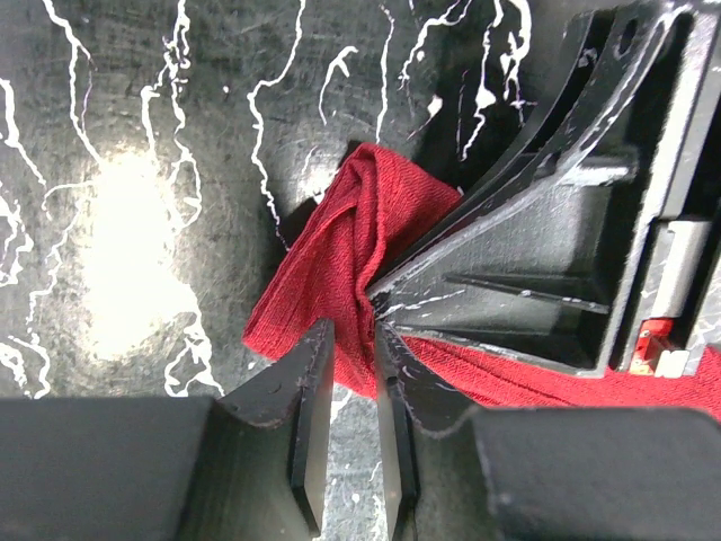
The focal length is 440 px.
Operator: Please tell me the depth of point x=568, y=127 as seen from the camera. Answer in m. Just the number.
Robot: 0.116
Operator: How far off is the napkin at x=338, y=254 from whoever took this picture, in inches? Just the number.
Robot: 6.0
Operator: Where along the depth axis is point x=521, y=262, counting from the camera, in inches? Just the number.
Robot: 5.2
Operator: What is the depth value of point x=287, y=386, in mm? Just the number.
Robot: 88
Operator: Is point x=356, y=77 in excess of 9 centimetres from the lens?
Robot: Yes
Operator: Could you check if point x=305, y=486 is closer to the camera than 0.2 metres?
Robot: Yes
